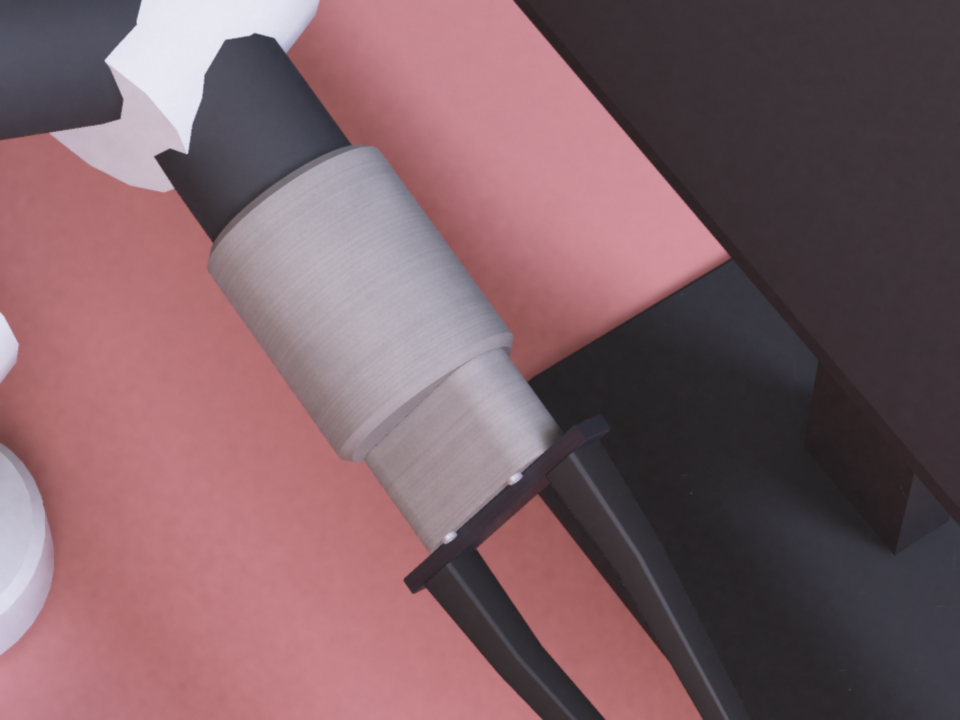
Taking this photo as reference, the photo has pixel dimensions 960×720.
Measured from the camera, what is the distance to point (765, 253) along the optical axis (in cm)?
111.8

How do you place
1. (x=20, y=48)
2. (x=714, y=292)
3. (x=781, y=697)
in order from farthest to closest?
(x=714, y=292) → (x=781, y=697) → (x=20, y=48)

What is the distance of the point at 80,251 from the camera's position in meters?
1.266

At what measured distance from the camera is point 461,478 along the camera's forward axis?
985 mm

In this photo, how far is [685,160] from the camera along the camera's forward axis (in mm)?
1137

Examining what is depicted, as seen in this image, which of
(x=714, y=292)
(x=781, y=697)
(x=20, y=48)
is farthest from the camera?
(x=714, y=292)

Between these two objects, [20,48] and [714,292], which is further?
[714,292]

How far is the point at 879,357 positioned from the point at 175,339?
11.83 inches

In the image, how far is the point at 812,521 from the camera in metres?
1.194

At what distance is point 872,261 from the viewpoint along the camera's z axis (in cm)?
104.3

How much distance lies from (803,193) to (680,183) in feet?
0.320

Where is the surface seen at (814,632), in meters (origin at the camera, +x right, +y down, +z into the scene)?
(0.121, 0.098, 1.172)

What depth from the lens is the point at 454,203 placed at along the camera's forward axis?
1.276 m

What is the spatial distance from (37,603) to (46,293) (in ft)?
0.454

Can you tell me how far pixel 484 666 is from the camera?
1177 millimetres

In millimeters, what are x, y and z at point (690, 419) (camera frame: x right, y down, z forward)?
(79, 22, 1216)

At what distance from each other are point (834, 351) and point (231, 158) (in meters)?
0.236

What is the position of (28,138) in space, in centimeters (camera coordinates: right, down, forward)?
(-18.0, -8.8, 129.2)

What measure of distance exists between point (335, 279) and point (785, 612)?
0.277 m

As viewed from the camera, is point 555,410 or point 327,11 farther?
point 327,11

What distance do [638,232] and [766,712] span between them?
0.212 metres

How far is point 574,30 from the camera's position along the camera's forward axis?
1.165 metres
